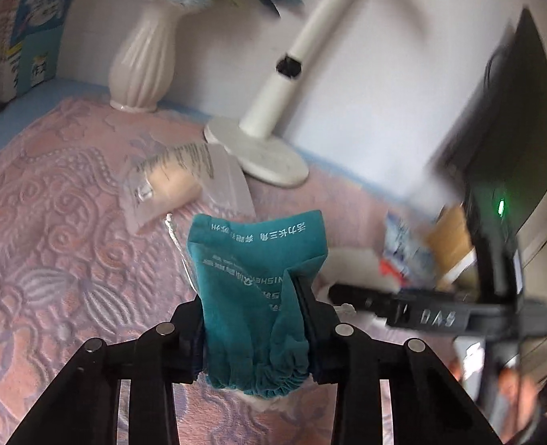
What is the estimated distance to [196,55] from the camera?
1.025 feet

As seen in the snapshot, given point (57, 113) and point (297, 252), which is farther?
point (57, 113)

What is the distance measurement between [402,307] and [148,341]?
132 millimetres

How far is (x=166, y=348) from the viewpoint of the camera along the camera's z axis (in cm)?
6.7

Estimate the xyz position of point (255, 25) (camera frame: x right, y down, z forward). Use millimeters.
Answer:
(-21, -305, 294)

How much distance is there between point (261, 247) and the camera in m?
0.135

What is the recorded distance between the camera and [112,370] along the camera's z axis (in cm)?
5.7

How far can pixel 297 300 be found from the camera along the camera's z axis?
0.327 feet

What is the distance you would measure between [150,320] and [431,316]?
16.2 centimetres

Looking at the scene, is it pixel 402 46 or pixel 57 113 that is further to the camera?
pixel 402 46

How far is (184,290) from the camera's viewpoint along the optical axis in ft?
0.487

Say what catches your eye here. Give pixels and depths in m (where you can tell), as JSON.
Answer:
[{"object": "pink patterned cover", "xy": [35, 252]}, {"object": "teal cloth pouch", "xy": [256, 272]}, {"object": "dark screen", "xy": [517, 131]}, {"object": "white ribbed vase", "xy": [144, 58], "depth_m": 0.223}]

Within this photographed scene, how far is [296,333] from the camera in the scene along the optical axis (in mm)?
85

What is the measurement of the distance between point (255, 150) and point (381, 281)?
21.5 centimetres

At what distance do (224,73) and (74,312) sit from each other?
38.6 centimetres

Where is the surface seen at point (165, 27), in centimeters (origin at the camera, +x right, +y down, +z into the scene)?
(-12.9, -24.4, 21.4)

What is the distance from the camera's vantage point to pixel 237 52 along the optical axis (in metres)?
0.323

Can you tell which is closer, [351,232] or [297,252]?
[297,252]
